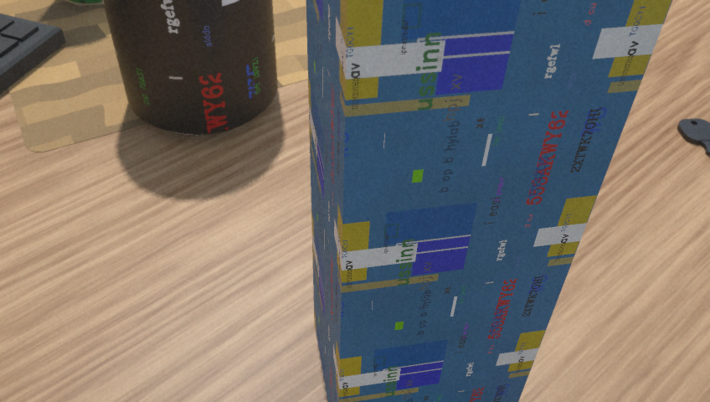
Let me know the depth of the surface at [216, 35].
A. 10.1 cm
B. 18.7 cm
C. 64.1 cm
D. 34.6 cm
D.
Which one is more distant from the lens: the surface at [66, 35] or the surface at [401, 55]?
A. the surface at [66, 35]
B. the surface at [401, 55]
A.
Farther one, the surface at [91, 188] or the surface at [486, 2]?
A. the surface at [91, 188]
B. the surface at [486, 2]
A.
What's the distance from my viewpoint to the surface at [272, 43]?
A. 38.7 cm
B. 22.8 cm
A.
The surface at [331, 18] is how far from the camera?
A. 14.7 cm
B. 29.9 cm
A.
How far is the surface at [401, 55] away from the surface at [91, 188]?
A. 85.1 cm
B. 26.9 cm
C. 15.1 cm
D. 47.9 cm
B.
